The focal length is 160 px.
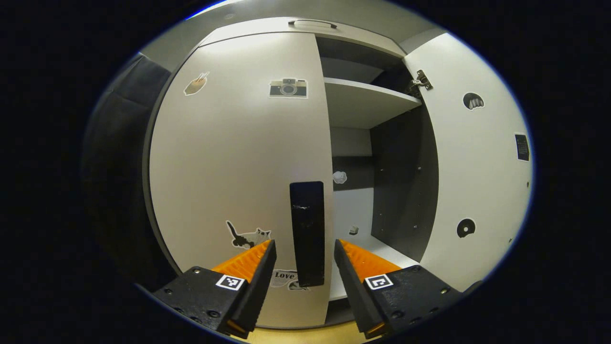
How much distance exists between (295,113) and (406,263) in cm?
45.5

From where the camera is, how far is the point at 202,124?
0.145m

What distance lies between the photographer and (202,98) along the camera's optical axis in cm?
14.3

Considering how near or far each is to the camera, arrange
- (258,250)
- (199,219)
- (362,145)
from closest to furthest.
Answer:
(258,250)
(199,219)
(362,145)

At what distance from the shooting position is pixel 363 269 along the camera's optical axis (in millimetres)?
83

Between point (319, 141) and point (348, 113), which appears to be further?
point (348, 113)

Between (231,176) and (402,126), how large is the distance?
0.407m

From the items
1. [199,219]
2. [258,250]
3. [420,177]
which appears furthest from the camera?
[420,177]

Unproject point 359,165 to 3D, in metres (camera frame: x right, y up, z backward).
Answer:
(0.185, 0.037, -0.501)

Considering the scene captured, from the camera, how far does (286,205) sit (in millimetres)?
164

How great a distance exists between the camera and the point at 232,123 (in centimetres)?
15.3

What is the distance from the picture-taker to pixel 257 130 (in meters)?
0.159

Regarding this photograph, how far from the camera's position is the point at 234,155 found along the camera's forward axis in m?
0.154

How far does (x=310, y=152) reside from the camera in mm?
169

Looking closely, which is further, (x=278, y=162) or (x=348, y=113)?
(x=348, y=113)

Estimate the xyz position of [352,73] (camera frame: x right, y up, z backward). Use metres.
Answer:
(0.145, 0.356, -0.362)

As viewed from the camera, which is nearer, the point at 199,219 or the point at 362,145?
the point at 199,219

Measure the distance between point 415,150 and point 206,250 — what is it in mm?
457

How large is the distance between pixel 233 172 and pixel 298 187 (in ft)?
0.254

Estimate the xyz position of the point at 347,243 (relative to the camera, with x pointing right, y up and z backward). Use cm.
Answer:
(4.0, -7.6, -12.9)

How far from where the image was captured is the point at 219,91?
0.149m

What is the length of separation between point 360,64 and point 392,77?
10.0 centimetres

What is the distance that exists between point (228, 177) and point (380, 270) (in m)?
0.173
